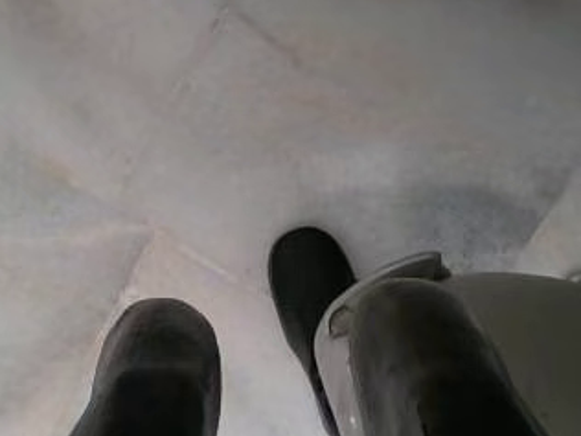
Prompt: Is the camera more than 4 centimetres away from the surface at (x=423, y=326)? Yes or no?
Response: Yes.

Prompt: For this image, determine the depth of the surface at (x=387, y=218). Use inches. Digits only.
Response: 24.9

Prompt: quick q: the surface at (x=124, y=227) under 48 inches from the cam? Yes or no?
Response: Yes.

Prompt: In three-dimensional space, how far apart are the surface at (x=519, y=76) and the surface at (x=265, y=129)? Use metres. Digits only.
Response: 0.211

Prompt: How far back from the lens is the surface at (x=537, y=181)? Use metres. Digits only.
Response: 0.638

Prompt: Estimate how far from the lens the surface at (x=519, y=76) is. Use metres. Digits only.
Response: 0.639

